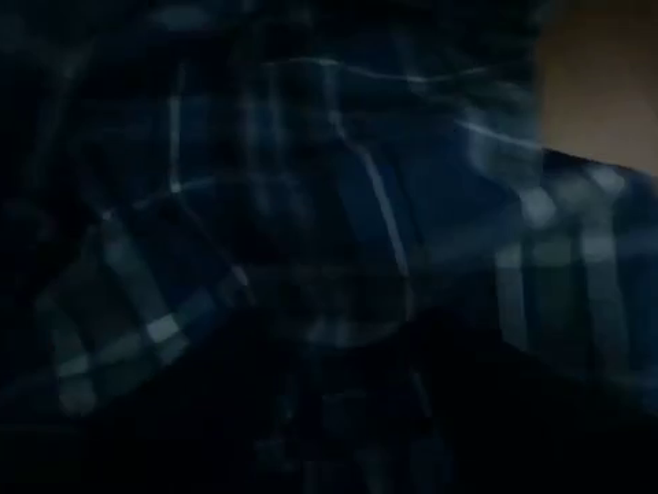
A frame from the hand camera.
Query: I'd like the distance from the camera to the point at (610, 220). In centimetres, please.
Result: around 12.8 cm
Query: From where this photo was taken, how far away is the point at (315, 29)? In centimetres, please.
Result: around 14.2 cm
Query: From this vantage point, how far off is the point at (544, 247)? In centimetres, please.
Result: around 12.6 cm
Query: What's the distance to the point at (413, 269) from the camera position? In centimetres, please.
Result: around 12.4 cm
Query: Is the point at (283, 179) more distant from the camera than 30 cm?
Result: nope
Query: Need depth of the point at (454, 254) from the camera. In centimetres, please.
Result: around 12.5 cm
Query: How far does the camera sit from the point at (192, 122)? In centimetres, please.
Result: around 13.8 cm
